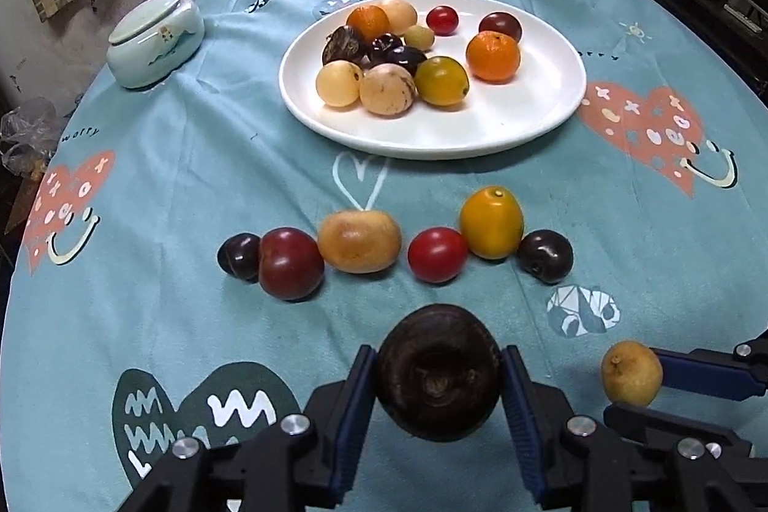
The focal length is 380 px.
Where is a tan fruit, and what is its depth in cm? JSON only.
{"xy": [356, 241], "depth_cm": 18.8}
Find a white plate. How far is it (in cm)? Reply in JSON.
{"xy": [496, 116], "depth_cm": 27.0}
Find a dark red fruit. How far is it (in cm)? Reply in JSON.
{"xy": [291, 266], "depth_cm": 18.5}
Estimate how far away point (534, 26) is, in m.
0.310
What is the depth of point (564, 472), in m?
0.067
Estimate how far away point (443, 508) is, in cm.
15.3
